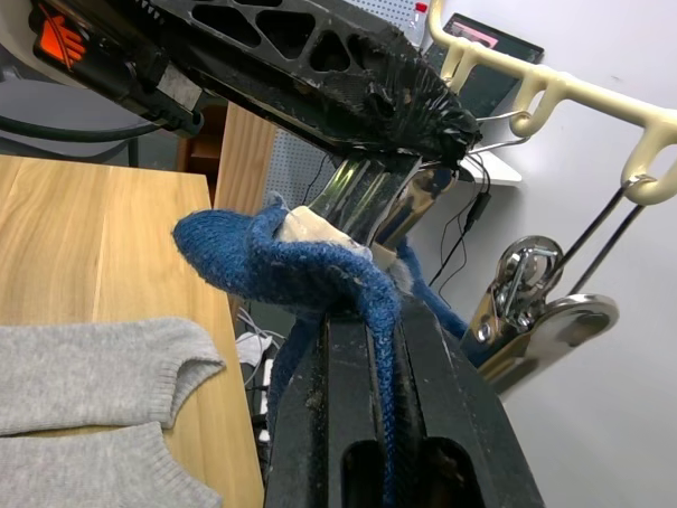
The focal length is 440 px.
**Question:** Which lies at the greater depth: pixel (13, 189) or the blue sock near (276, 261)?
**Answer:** pixel (13, 189)

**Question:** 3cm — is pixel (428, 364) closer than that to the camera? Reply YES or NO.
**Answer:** NO

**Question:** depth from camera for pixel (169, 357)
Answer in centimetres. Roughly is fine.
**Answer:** 29cm

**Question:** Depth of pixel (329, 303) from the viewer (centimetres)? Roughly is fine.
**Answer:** 8cm

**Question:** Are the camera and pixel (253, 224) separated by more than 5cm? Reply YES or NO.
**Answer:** YES

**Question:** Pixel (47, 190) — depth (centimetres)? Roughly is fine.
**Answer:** 41cm

